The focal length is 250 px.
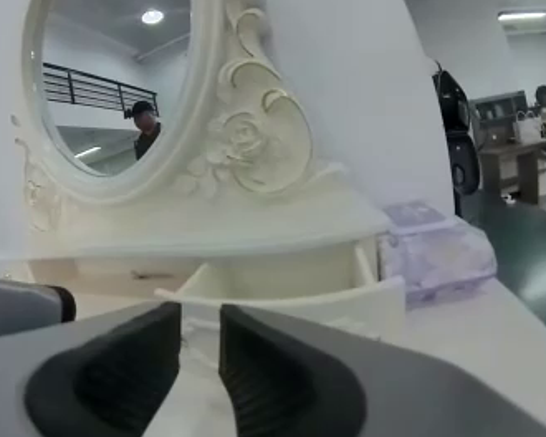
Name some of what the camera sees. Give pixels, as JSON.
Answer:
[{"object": "oval mirror", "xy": [110, 57]}, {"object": "lilac box", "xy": [434, 250]}]

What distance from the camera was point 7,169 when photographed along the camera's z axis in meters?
0.437

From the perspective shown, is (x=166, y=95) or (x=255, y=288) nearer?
(x=255, y=288)

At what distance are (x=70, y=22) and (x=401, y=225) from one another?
28.79 inches

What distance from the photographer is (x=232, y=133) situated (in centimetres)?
31.1

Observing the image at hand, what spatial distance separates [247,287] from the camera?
0.250 m

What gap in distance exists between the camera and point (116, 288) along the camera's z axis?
0.368 meters

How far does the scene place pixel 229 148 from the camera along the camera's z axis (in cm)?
32.9

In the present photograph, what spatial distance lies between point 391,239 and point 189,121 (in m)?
0.285

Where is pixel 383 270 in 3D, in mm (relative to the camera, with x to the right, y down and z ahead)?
(102, 48, 235)

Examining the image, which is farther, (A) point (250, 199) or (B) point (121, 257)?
(A) point (250, 199)

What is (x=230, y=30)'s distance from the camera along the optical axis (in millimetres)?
284

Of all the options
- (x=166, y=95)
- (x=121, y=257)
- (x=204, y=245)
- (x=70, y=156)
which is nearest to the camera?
(x=204, y=245)

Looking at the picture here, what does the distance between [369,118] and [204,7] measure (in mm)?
278

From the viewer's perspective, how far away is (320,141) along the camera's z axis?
13.36 inches

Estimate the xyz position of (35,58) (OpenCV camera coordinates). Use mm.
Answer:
(-551, -381, 345)

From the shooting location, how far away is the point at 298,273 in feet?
0.781

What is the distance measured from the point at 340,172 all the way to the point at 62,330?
321mm
